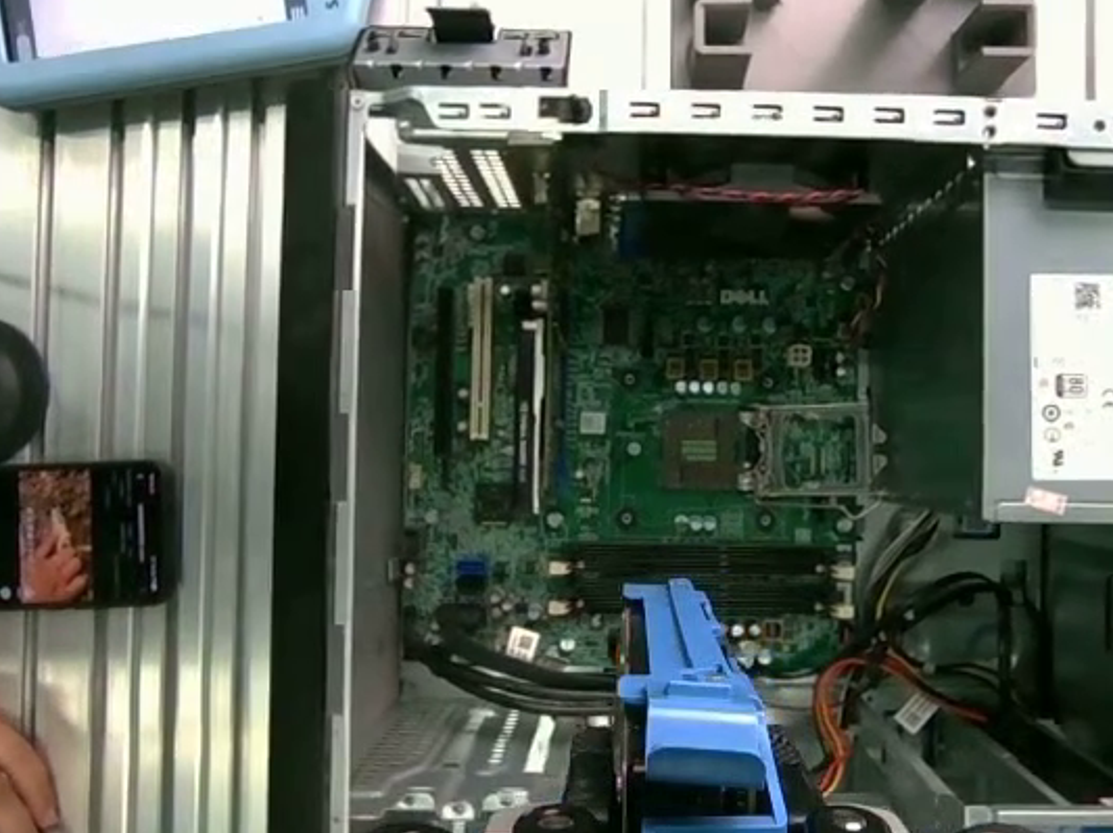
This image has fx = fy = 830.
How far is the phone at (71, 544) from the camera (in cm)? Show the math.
Actual size ≈ 7.8 cm
Edges: (69, 465), (73, 607)
Apparent size = √((73 - 69)² + (607 - 465)²) = 142 px
Depth = focal length · actual size / apparent size = 830 · 7.8 / 142 = 45.6 cm
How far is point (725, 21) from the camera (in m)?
0.43
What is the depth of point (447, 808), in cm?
30.2
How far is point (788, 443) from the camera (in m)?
0.45
